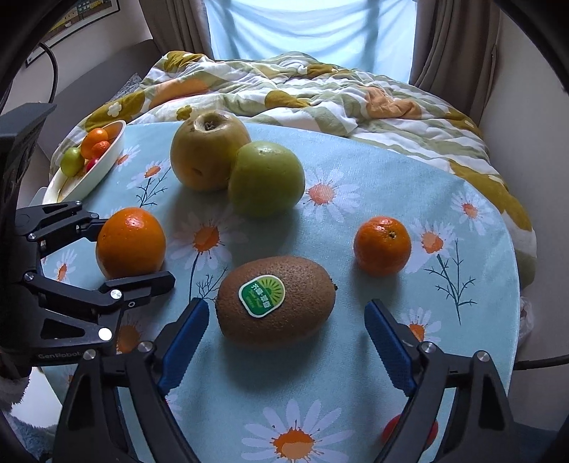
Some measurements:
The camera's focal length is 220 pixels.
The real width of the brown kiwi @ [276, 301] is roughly 6.2 cm.
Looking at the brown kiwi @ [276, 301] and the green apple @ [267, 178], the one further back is the green apple.
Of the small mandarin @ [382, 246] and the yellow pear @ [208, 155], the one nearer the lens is the small mandarin.
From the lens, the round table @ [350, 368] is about 10.8 cm away.
